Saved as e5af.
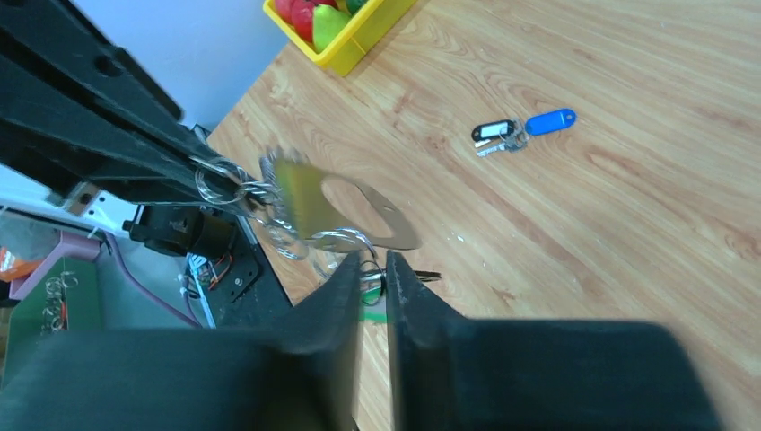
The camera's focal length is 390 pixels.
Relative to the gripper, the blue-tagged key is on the right.
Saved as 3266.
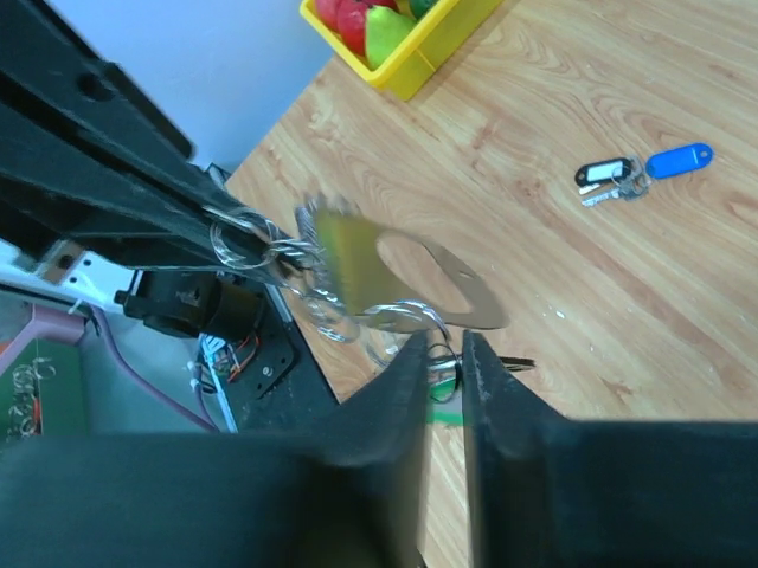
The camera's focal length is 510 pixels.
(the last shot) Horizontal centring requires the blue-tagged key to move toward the left.
